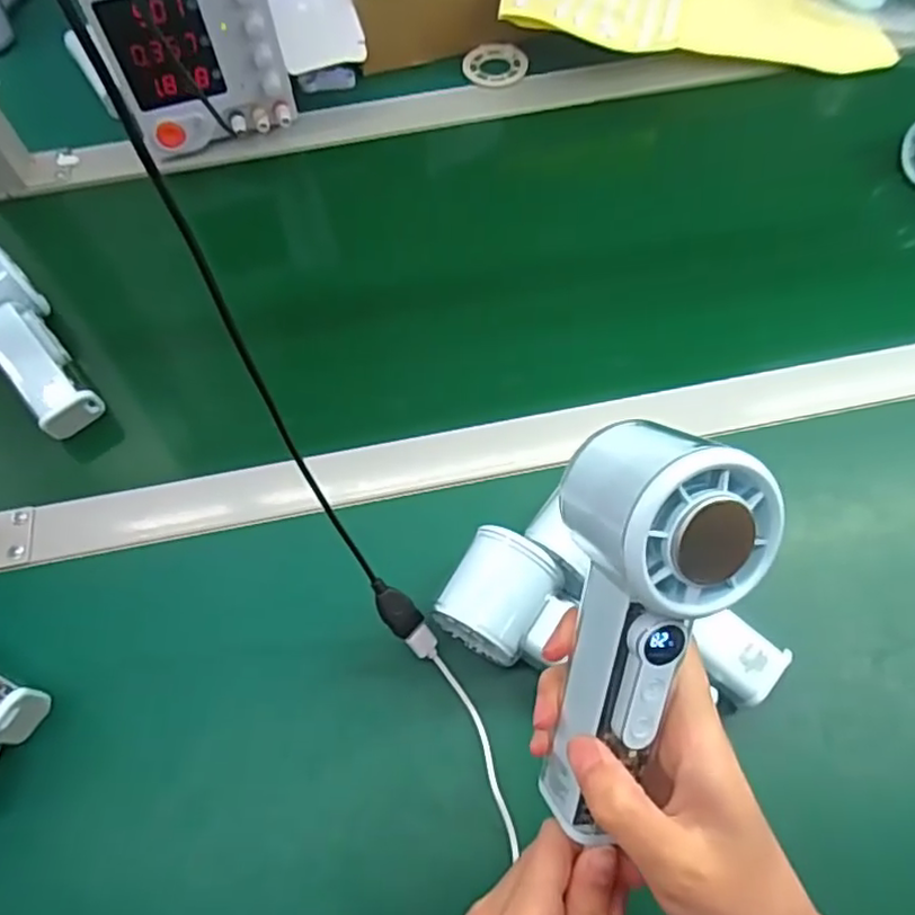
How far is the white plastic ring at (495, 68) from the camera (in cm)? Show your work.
Edge pixels: (461, 66), (529, 66)
Actual size ≈ 6.1 cm
Size in pixels = 529 - 461 = 68 px
Focal length ≈ 710 px
Depth = focal length · actual size / size in pixels = 710 · 6.1 / 68 = 63.7 cm
